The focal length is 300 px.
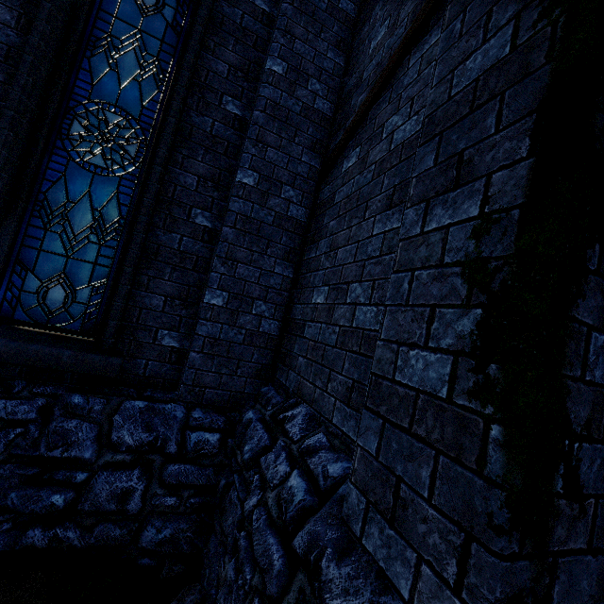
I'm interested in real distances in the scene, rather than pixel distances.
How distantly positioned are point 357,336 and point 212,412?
2.02 m

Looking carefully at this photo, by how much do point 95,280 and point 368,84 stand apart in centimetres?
387

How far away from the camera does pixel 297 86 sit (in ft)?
12.6

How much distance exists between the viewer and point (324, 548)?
1.48m

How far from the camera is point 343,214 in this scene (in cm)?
318

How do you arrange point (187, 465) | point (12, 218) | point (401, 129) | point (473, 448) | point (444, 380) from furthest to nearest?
point (12, 218)
point (187, 465)
point (401, 129)
point (444, 380)
point (473, 448)

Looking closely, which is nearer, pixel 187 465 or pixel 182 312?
pixel 187 465

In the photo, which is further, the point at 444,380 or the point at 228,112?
the point at 228,112

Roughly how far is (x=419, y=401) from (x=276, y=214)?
3.00 metres

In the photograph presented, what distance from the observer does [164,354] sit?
3.54 meters

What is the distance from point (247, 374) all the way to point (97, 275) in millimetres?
2113

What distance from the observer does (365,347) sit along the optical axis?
2.22m

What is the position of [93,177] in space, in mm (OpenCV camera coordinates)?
(-2437, -1454, 3537)

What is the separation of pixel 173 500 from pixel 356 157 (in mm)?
3856

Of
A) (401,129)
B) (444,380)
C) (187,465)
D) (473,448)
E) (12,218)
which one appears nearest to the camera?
(473,448)

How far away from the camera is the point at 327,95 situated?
401 centimetres

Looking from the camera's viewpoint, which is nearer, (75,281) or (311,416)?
(311,416)

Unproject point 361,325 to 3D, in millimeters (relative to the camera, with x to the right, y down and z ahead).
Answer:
(464, 179, 2338)

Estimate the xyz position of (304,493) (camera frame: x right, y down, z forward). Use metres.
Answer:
(0.01, 1.13, 1.79)

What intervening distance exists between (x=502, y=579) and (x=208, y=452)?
8.96 ft

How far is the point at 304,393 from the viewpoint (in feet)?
9.73

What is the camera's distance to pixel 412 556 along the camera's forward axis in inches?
44.2

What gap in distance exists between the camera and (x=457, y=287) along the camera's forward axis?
4.07 ft
